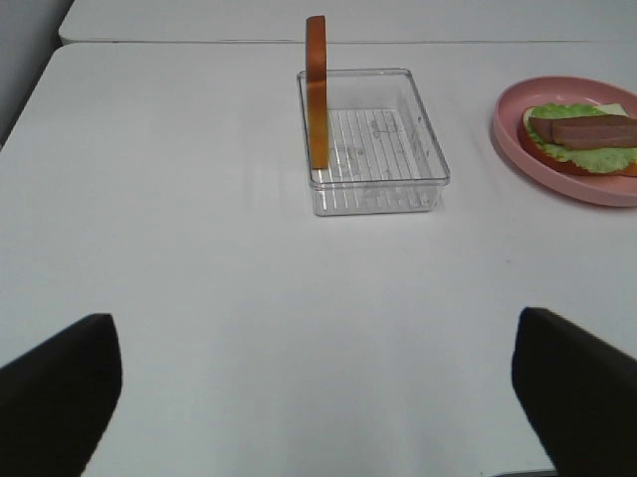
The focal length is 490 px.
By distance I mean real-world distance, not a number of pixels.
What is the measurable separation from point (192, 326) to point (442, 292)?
0.21m

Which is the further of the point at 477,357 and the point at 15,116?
the point at 15,116

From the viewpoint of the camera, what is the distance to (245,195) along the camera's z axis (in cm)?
49.3

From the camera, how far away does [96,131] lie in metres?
0.55

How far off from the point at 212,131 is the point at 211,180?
0.08m

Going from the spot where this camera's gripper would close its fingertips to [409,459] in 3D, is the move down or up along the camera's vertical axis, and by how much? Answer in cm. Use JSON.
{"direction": "down", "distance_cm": 13.1}

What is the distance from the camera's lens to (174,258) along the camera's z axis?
1.428 feet

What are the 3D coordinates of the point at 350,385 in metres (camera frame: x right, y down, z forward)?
(0.025, 0.125, 0.365)

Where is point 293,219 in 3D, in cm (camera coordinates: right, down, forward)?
(-2.3, 0.2, 47.4)

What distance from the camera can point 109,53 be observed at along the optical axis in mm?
654

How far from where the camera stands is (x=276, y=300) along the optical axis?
1.350 ft

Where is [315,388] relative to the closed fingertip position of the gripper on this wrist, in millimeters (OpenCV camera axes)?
(-1, 94, 241)

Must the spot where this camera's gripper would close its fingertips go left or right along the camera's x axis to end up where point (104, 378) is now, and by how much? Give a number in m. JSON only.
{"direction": "left", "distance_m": 0.048}

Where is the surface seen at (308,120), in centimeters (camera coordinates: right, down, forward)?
(-0.9, -9.8, 49.9)

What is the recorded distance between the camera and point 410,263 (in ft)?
1.46

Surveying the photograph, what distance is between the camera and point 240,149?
539 millimetres

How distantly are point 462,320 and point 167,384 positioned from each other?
23.6 cm

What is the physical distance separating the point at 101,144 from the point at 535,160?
0.46 metres

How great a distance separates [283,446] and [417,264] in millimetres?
194

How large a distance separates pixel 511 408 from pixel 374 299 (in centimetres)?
12.8

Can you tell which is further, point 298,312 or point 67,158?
point 67,158

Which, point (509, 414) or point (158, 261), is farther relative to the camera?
point (158, 261)

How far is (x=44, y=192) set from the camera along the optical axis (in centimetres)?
48.2

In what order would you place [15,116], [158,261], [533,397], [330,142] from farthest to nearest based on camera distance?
[15,116], [330,142], [158,261], [533,397]

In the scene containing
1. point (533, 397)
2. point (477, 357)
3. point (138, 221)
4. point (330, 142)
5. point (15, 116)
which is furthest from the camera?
point (15, 116)

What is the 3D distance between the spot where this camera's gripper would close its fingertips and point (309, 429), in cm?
25.0

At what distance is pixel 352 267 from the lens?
17.25 inches
